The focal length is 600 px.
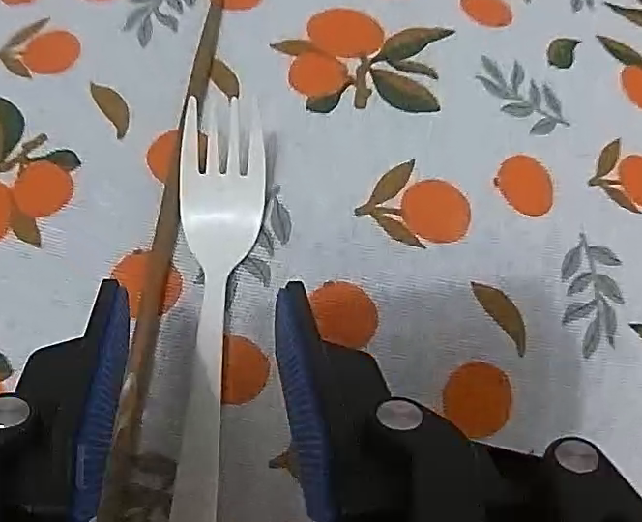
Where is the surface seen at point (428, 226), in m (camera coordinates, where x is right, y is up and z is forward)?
(0.032, 0.009, 0.177)

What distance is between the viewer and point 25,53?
0.186 m

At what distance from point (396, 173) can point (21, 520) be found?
0.146 metres

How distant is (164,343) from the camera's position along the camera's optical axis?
0.156 metres

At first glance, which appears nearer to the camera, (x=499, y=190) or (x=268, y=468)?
(x=268, y=468)

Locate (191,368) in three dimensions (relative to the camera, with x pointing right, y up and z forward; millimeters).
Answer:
(-33, -29, 154)

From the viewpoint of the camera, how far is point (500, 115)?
194 mm

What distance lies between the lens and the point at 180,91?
7.32 inches

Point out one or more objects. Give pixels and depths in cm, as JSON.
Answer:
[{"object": "brown chopstick", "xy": [161, 248], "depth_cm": 16.6}, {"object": "white plastic fork", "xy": [214, 274], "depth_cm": 16.0}]

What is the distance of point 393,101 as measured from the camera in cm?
19.2

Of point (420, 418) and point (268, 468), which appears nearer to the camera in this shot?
point (420, 418)

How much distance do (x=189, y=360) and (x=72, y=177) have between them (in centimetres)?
6.8

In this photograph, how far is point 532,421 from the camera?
6.22 inches

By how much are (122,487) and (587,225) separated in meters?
0.157

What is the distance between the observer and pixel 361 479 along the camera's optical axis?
0.074 m

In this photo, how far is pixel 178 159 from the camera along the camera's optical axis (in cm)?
17.6

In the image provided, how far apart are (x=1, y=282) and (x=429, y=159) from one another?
0.445 ft
